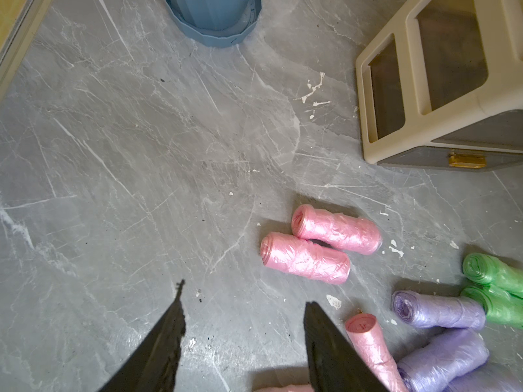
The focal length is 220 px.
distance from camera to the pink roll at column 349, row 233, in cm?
25.7 cm
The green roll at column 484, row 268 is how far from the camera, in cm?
28.9 cm
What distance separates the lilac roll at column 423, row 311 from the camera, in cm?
25.7 cm
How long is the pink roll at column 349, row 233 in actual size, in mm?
107 mm
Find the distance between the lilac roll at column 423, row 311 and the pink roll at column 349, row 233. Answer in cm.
12.2 cm
